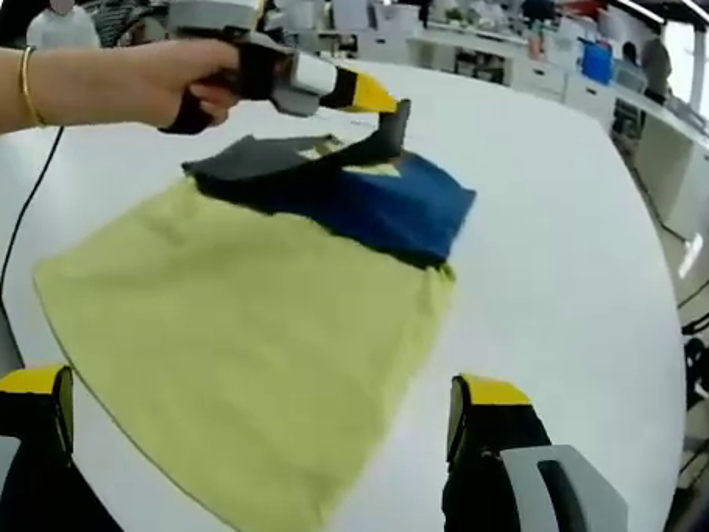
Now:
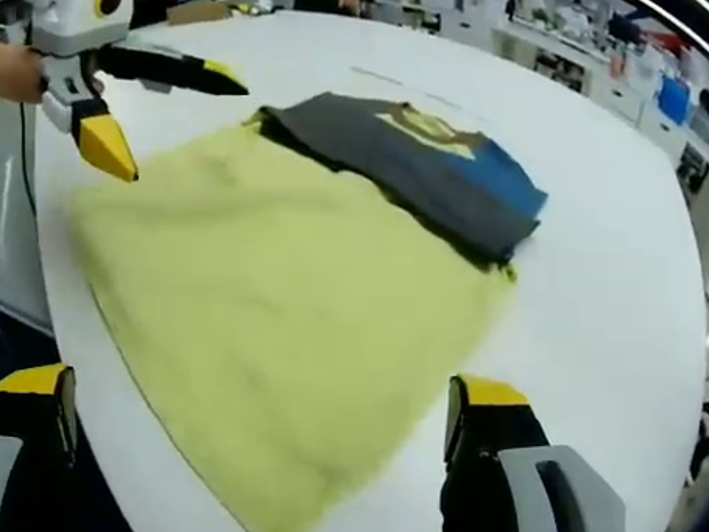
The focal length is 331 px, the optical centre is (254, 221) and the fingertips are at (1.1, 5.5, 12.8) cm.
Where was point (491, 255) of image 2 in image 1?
[428, 260]
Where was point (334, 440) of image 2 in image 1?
[315, 453]
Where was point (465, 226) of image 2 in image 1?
[400, 241]
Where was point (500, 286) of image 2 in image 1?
[441, 287]
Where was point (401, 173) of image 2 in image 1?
[332, 204]
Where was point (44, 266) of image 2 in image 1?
[17, 340]
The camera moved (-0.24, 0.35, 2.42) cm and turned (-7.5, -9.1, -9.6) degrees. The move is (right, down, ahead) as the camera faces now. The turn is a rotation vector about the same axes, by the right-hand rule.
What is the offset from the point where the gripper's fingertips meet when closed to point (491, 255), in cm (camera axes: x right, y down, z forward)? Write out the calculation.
Same point in image 1: (428, 260)
Lens distortion: too large to triangulate
Estimated depth: about 20.2 cm
Right of the camera: about 17.8 cm
Down from the camera: about 2.5 cm
Offset = (right, down, depth) - fingertips = (17.8, 2.5, 20.2) - (1.1, 5.5, 12.8) = (16.7, -3.0, 7.4) cm
Between the fingers? no
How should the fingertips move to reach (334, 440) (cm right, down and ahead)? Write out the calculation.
Same point in image 1: (315, 453)
Lens distortion: too large to triangulate
Estimated depth: about 13.8 cm
Right of the camera: about 4.0 cm
Down from the camera: about 11.1 cm
Offset = (right, down, depth) - fingertips = (4.0, 11.1, 13.8) - (1.1, 5.5, 12.8) = (2.9, 5.6, 1.0) cm
Between the fingers? no
